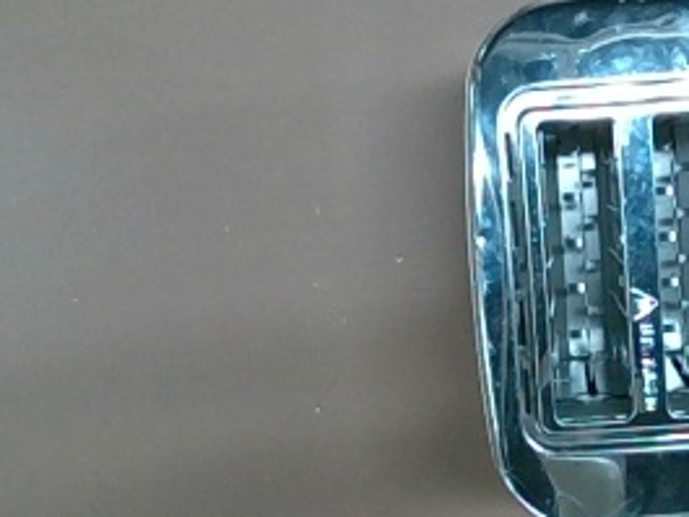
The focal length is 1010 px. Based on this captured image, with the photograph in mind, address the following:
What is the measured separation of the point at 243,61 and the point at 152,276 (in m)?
0.15

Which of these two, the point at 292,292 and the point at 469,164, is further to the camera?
the point at 292,292

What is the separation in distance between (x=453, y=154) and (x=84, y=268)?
248 mm

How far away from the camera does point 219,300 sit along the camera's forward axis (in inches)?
26.44

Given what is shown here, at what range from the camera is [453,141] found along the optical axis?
24.90 inches

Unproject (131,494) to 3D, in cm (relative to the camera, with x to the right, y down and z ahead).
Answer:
(-13.5, 15.4, 69.4)

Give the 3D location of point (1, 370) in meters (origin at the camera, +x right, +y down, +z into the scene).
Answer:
(-0.217, 0.072, 0.702)

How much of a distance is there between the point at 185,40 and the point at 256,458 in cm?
27.1

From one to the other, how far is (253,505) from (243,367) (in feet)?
0.30

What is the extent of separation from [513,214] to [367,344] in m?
0.22

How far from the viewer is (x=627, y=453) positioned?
446 mm

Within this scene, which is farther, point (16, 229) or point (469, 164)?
point (16, 229)

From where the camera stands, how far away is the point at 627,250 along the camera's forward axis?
442 mm

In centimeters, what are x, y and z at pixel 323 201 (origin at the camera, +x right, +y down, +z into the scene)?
(-1.1, -3.6, 65.3)

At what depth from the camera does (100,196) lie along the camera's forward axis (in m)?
0.68

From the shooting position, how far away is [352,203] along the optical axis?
0.65 metres

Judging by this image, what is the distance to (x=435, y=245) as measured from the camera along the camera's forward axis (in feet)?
2.10

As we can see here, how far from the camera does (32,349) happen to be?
0.70 meters

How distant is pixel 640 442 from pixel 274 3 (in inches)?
14.33

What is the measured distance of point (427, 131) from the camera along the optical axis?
0.64m
